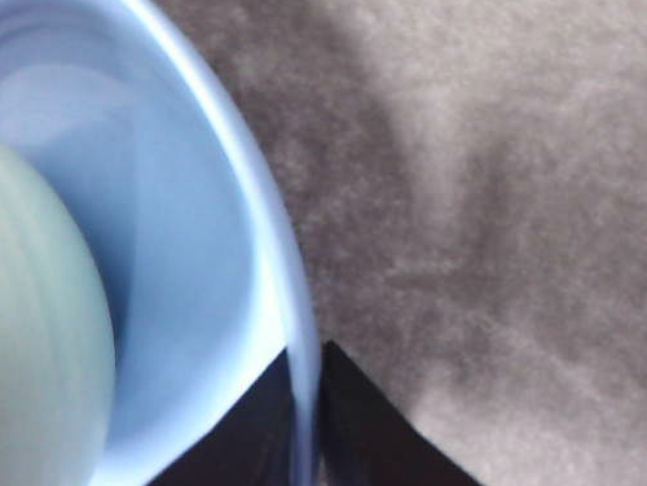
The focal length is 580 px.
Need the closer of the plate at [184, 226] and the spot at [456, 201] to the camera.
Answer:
The spot at [456, 201] sits closer.
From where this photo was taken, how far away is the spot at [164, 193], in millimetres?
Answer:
About 136 millimetres from the camera.
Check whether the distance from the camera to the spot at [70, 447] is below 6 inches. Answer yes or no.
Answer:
yes
